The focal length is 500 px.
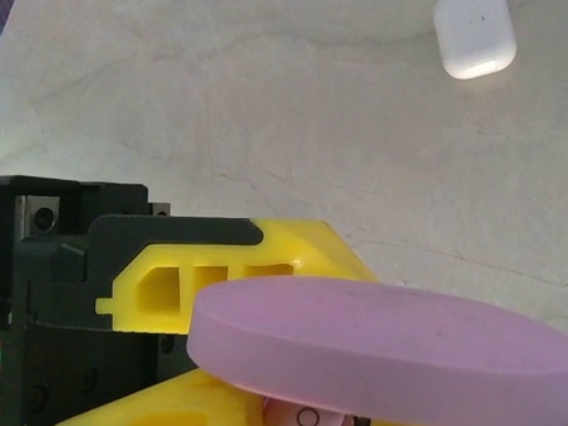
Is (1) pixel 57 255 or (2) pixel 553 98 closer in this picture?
(1) pixel 57 255

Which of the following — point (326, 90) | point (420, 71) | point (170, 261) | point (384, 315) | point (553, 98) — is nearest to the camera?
point (384, 315)

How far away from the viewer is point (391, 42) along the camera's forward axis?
0.343 m

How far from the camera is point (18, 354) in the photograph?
0.380ft

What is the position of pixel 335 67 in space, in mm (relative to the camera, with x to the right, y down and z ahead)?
(38, -107, 361)

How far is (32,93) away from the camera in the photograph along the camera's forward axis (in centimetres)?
51.1

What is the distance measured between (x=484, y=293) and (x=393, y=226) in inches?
2.78

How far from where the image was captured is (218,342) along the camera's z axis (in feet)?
0.228

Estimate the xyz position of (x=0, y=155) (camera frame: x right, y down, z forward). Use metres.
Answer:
(-0.297, -0.061, 0.525)

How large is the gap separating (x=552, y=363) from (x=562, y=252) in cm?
26.0

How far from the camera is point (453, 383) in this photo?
0.190ft

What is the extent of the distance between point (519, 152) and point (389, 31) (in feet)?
0.403

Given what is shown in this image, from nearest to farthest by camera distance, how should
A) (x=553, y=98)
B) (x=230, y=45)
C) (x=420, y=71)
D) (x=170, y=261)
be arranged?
(x=170, y=261), (x=553, y=98), (x=420, y=71), (x=230, y=45)

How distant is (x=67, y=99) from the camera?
0.486 metres

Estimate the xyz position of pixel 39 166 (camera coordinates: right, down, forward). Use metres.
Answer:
(-0.241, -0.046, 0.497)

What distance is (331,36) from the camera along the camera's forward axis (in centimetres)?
36.4

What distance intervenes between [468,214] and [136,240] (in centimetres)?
25.2

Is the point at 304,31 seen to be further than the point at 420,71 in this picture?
Yes

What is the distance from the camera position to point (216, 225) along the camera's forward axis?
10.7 centimetres

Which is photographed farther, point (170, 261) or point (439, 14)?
point (439, 14)

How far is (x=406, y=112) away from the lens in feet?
1.097

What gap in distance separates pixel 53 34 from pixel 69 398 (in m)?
0.476

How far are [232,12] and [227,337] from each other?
385mm
